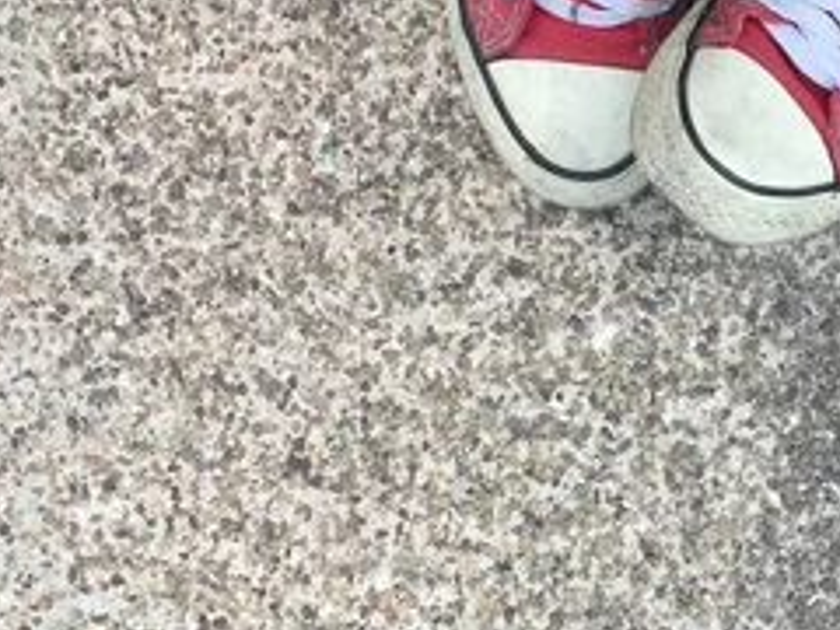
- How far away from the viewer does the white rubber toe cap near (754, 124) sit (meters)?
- 1.129 m
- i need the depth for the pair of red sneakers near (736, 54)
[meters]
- 1.133 m
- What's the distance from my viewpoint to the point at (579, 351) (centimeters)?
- 117.6 cm
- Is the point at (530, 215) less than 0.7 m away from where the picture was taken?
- no
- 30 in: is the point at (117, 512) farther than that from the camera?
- yes
